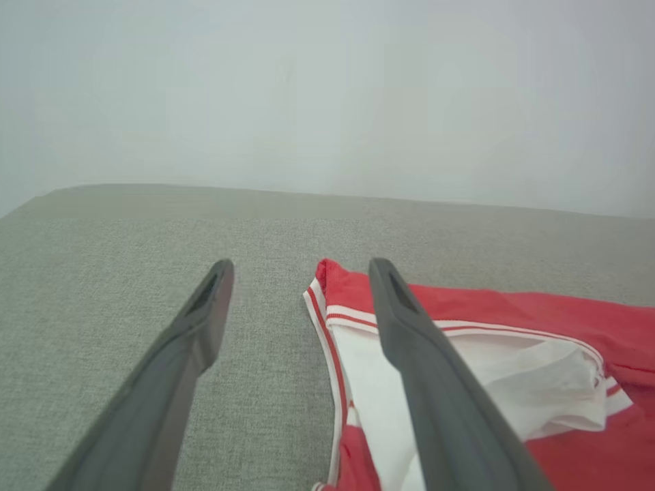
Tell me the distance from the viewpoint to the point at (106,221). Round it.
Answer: 13 inches
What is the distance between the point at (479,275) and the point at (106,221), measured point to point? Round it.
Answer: 15 inches
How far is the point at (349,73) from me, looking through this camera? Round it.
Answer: 21 inches
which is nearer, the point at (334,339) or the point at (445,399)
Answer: The point at (445,399)
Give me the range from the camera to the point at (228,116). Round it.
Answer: 21 inches
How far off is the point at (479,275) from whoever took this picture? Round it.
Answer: 12 inches
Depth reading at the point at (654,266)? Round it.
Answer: 14 inches
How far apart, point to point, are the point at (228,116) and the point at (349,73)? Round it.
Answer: 8 inches
